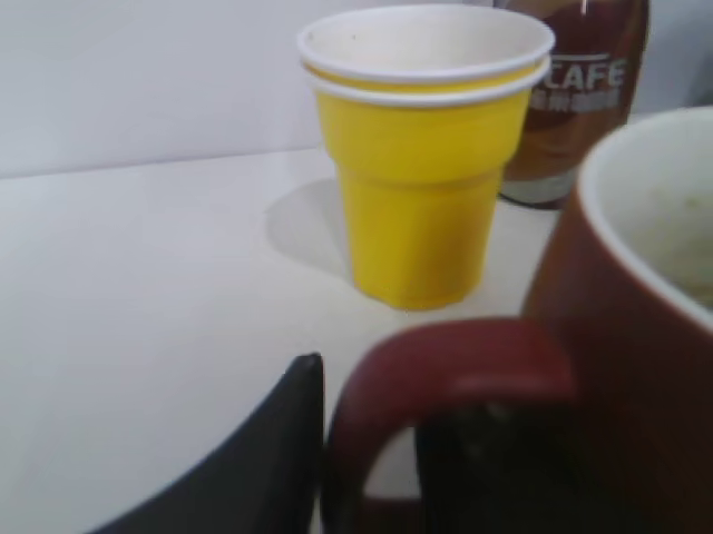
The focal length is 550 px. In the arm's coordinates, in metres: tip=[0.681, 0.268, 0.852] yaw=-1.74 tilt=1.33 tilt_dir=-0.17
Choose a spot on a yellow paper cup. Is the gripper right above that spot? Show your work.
Yellow paper cup: pixel (423, 168)
Going straight down, the gripper lands at: (369, 479)
Error right in the picture ≈ 0.016 m
Error up in the picture ≈ 0.055 m
Picture right, in the arm's axes = (cos(yaw), sin(yaw)) = (cos(-1.74), sin(-1.74)) = (-0.168, -0.986)
Picture up, in the arm's axes = (-sin(yaw), cos(yaw)) = (0.986, -0.168)
Move = error right × picture right + error up × picture up = 0.016 × (-0.168, -0.986) + 0.055 × (0.986, -0.168) = (0.052, -0.025) m
Target = tip + move = (0.681, 0.268) + (0.052, -0.025) = (0.733, 0.243) m
Distance to move = √(0.052² + (-0.025)²) = 0.058 m
Lined up (within 0.02 m)? 0.058 ≥ 0.02, so no
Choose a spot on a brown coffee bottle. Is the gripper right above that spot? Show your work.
Brown coffee bottle: pixel (579, 100)
Going straight down, the gripper lands at: (369, 479)
Error right in the picture ≈ 0.080 m
Error up in the picture ≈ 0.122 m
Picture right, in the arm's axes = (cos(yaw), sin(yaw)) = (cos(-1.74), sin(-1.74)) = (-0.168, -0.986)
Picture up, in the arm's axes = (-sin(yaw), cos(yaw)) = (0.986, -0.168)
Move = error right × picture right + error up × picture up = 0.080 × (-0.168, -0.986) + 0.122 × (0.986, -0.168) = (0.107, -0.099) m
Target = tip + move = (0.681, 0.268) + (0.107, -0.099) = (0.788, 0.169) m
Distance to move = √(0.107² + (-0.099)²) = 0.146 m
Lined up (within 0.02 m)? 0.146 ≥ 0.02, so no
